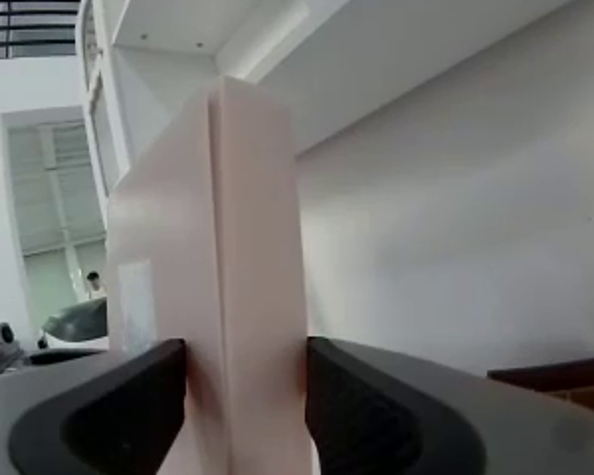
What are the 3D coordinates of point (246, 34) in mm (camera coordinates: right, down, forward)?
(-92, -410, 516)

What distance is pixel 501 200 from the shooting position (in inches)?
14.02

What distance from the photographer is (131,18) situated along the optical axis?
1.259 ft

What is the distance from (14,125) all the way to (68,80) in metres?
0.499

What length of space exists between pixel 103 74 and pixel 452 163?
619mm

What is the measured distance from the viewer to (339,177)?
532 mm

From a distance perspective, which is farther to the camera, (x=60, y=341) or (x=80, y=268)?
(x=80, y=268)

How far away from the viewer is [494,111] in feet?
1.081

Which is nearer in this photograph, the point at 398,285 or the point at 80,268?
the point at 398,285

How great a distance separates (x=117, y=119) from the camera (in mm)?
427

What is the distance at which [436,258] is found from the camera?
441mm

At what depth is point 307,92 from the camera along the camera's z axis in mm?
264

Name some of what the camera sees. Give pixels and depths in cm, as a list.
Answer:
- pink box [230, 347]: 9.2 cm

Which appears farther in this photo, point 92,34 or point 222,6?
point 92,34

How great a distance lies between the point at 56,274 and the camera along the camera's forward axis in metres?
4.010

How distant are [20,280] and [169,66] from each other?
1.572 metres

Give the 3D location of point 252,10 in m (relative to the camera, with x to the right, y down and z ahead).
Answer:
(-0.075, -0.447, 0.487)

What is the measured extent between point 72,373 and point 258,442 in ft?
0.224
